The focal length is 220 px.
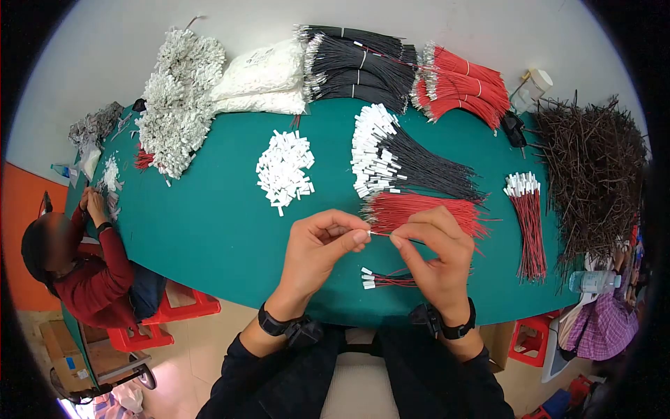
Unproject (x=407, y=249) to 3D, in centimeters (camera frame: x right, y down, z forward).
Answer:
(8.3, 3.9, 21.8)

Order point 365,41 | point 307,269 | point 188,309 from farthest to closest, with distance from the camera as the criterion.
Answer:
point 188,309 → point 365,41 → point 307,269

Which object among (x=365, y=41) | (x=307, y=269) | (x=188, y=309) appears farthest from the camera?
(x=188, y=309)

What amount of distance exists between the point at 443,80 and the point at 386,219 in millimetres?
311

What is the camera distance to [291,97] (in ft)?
1.326

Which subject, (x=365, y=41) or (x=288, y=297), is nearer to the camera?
(x=288, y=297)

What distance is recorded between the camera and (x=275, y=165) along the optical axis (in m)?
0.414

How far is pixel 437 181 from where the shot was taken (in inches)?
14.96

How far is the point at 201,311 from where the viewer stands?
3.183 feet

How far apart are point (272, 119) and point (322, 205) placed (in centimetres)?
23.2

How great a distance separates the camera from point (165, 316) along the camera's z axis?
729 millimetres

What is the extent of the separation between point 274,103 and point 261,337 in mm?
444

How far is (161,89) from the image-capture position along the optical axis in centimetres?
30.4

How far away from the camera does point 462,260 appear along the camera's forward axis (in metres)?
0.180

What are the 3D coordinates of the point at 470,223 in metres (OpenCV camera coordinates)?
(0.282, 0.020, 0.364)

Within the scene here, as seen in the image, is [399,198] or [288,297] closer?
[288,297]

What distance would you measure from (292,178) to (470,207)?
0.364 meters

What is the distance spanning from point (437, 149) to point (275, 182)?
34.0 cm

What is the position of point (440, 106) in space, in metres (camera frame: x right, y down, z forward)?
(0.241, -0.235, 0.384)

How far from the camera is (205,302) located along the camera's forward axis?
1.038 m

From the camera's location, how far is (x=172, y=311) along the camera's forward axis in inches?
30.70

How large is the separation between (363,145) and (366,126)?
4.5 cm

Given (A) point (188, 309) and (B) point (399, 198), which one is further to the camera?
(A) point (188, 309)
